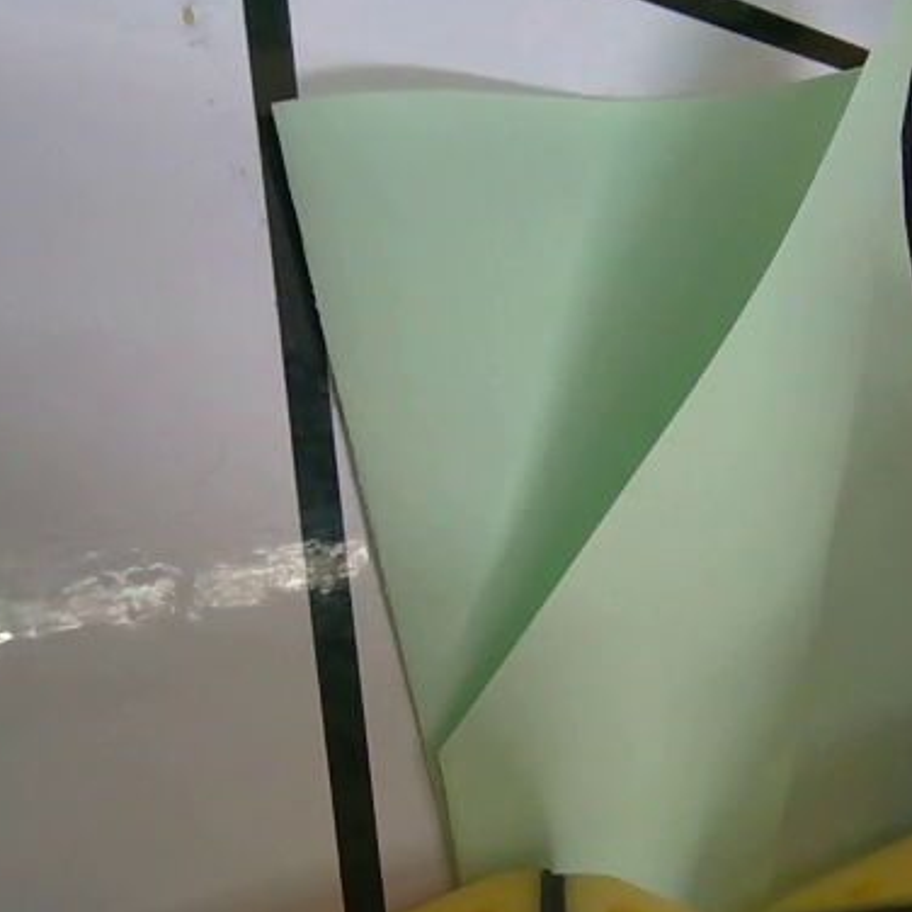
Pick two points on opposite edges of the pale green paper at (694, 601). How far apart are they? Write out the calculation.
Real size: about 9.5 cm
Edge pixels: (603, 100), (750, 904)
Size in pixels = sqrt((750 - 603)^2 + (904 - 100)^2) = 817 px
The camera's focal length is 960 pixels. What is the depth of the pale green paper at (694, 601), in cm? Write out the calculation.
Distance from the camera = focal length * real size / size in pixels = 960 * 9.5 / 817 = 11.2 cm
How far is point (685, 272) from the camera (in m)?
0.11
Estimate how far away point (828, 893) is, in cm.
11.1
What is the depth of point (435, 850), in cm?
8.9
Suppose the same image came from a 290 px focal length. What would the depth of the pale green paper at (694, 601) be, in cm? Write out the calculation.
Distance from the camera = focal length * real size / size in pixels = 290 * 9.5 / 817 = 3.4 cm
